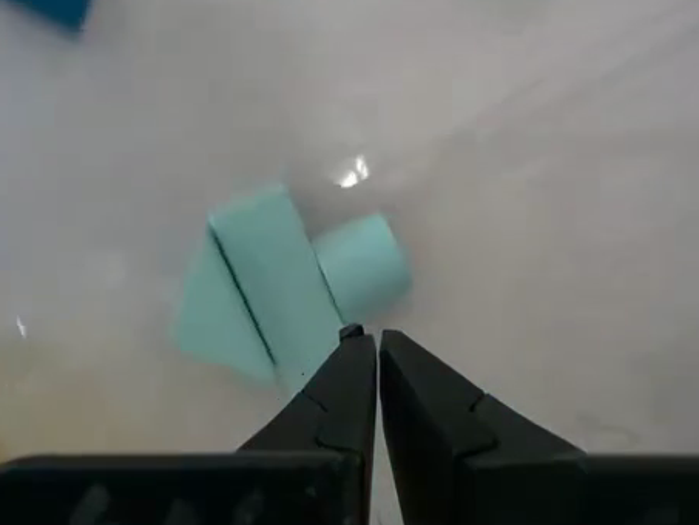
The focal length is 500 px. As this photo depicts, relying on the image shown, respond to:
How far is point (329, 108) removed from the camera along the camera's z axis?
18.6 centimetres

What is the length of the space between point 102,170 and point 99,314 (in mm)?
54

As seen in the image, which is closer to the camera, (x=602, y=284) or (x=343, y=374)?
(x=343, y=374)

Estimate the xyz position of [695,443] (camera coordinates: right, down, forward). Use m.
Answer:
(0.174, 0.091, 0.255)

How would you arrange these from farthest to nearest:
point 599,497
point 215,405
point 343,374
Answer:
point 215,405 → point 343,374 → point 599,497

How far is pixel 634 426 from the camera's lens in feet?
0.805

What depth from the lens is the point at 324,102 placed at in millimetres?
185

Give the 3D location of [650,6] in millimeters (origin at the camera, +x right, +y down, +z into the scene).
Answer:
(119, -101, 199)

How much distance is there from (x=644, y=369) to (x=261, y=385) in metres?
0.178

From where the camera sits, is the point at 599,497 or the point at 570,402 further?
the point at 570,402

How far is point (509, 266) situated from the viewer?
214 millimetres

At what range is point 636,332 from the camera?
23.3cm

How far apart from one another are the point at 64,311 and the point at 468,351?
0.539 ft

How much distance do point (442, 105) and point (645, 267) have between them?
0.394 feet

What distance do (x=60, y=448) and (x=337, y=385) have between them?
6.85 inches

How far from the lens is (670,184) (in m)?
0.219

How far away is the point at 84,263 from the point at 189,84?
7.6 centimetres

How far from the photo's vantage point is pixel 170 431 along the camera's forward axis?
0.663ft

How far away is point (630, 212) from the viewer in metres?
0.218

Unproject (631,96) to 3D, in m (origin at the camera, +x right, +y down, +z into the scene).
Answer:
(0.115, -0.068, 0.207)

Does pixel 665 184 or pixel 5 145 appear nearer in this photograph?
pixel 5 145

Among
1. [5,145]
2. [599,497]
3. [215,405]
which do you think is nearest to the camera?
[599,497]

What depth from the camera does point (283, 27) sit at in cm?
17.6
